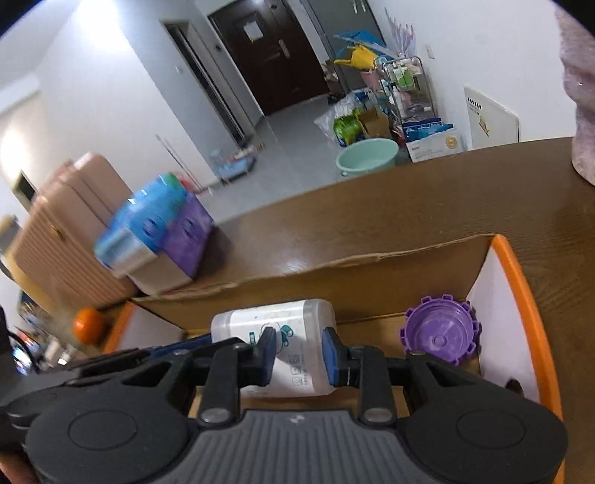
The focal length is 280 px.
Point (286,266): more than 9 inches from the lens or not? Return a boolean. True
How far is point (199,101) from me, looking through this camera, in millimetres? 2488 millimetres.
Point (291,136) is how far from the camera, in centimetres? 297.2 centimetres.
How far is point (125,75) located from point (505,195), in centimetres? 287.7 centimetres.
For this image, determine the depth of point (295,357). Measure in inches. 5.5 inches.
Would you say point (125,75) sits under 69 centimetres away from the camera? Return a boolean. False
